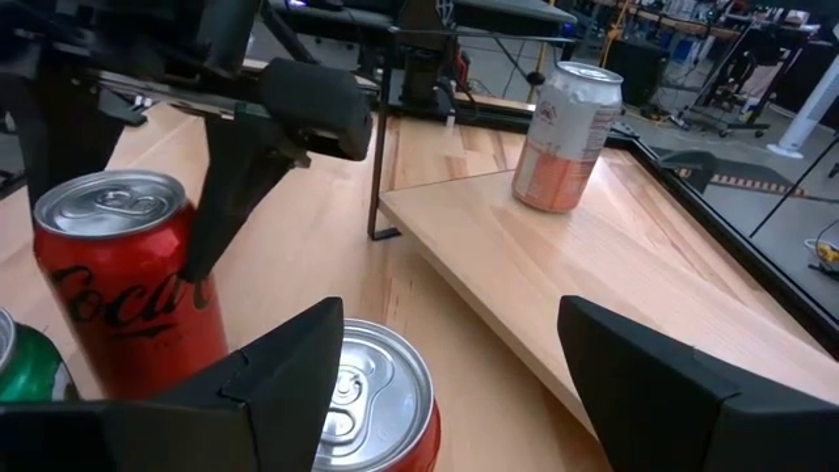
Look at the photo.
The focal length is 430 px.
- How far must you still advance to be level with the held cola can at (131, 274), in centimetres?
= 6.8
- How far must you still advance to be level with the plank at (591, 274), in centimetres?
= 20.3
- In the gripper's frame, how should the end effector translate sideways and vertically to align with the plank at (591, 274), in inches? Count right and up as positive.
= (4.8, -3.4)
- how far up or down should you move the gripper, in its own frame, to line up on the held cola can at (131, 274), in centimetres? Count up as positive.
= -2.3
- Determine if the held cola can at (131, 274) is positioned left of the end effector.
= Yes
